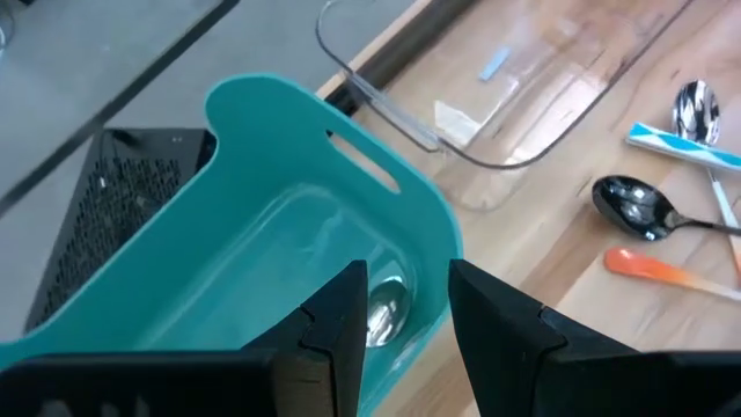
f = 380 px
Q1. Tell me how far the end effector's fingertips are from the teal bin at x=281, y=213. Reply in plain English.
A1. Estimated at 22.2 centimetres.

Q2. How far am I from the thin-handled spoon at x=626, y=262, measured at the fingertips? Reply in plain English.
A2. It's 23.0 centimetres.

